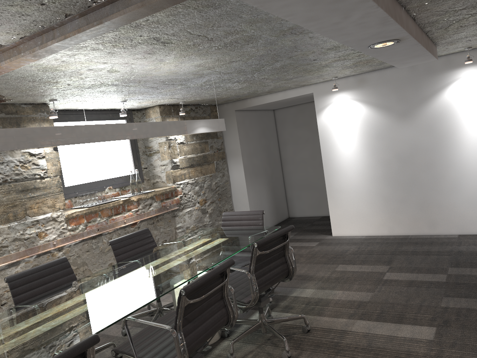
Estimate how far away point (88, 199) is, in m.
4.398
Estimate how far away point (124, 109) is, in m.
4.551
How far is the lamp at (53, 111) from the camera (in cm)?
385.2
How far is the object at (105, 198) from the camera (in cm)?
464.0
